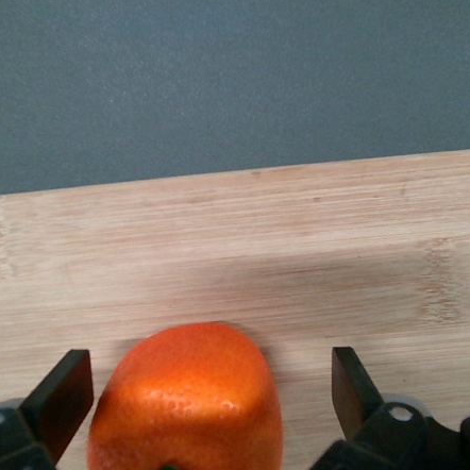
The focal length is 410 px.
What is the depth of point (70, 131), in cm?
17.9
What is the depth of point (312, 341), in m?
0.174
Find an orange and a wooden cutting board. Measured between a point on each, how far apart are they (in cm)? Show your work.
Orange: at (189, 400), depth ≈ 12.5 cm
Wooden cutting board: at (423, 262), depth ≈ 17.1 cm
Gap in the image plane ≈ 9.9 cm
Depth gap = 17.1 - 12.5 = 4.6 cm
Total distance = √(gap in the image plane² + depth gap²) = √(9.9² + 4.6²) = 10.9 cm
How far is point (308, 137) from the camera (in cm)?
17.9
